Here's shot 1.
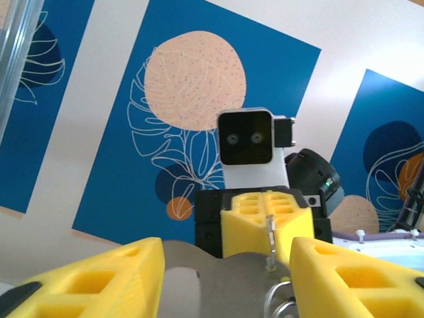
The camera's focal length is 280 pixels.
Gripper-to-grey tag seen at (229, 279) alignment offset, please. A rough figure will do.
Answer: Roughly 0 cm right and 4 cm down.
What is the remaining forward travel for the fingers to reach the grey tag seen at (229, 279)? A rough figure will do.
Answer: 2 cm ahead.
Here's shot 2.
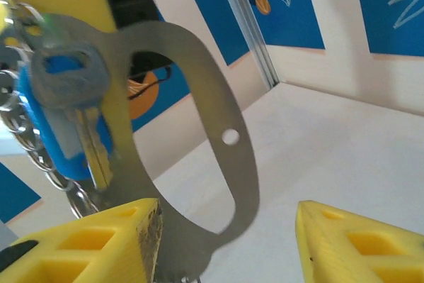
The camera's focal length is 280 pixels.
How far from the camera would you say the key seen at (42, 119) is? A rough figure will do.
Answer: 9 cm.
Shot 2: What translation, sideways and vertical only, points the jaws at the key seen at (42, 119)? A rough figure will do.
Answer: Move 6 cm left and 3 cm up.
